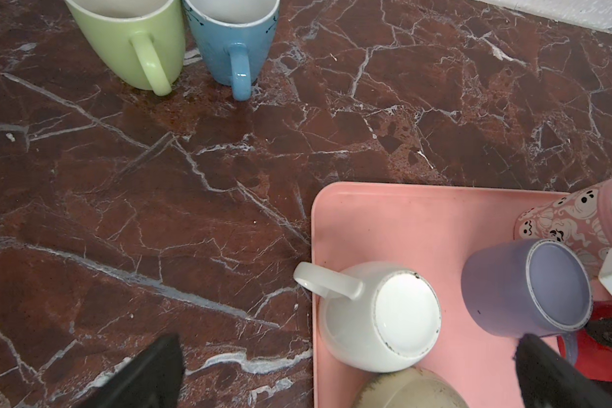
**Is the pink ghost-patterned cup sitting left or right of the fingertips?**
right

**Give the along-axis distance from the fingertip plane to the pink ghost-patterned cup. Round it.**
0.19 m

